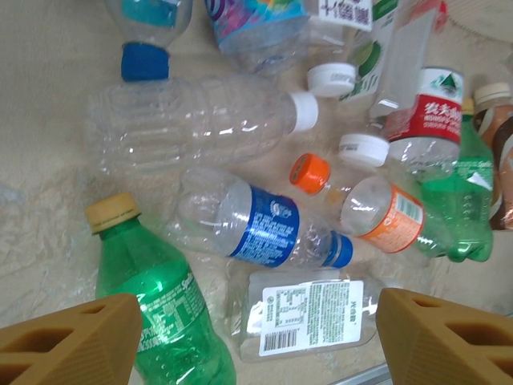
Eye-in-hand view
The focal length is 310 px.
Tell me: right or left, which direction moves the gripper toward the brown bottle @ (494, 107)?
right
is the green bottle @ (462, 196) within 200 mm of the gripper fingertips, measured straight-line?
no
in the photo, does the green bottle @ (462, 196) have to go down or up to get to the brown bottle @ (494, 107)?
up
